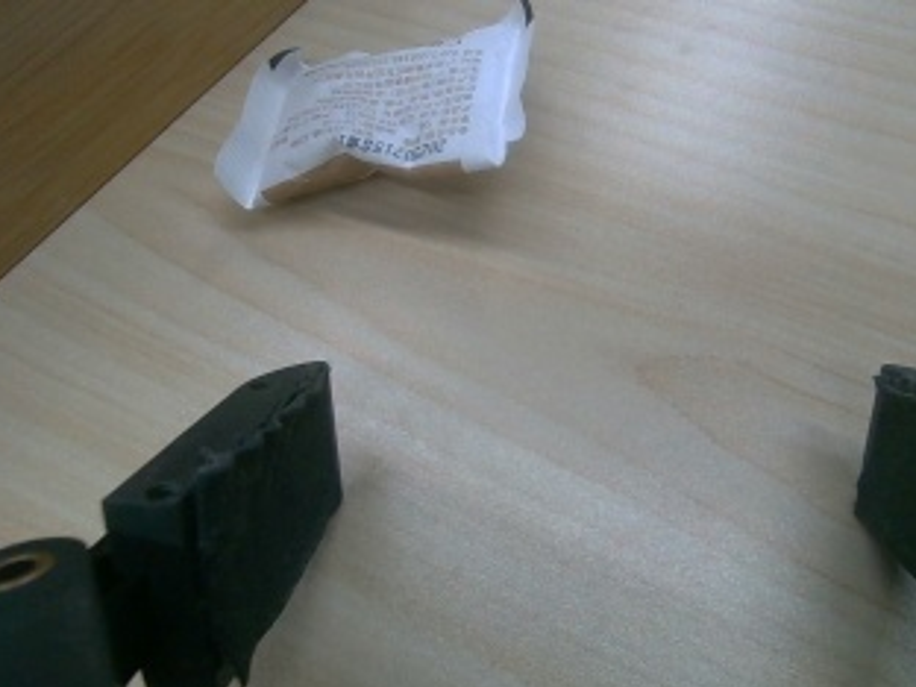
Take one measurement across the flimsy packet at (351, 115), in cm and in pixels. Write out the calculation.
Real span ≈ 5.9 cm
Opposite edges: (227, 142), (523, 80)
Span in pixels = √((523 − 227)² + (142 − 80)²) = 302 px
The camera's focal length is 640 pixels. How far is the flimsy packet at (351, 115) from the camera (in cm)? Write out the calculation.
Distance from the camera = focal length × real span ÷ span in pixels = 640 × 5.9 ÷ 302 = 12.5 cm
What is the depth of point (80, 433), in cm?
10.8
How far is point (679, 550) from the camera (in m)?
0.100
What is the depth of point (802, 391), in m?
0.113
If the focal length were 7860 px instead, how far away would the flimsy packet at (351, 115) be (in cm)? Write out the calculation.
Distance from the camera = focal length × real span ÷ span in pixels = 7860 × 5.9 ÷ 302 = 153.6 cm
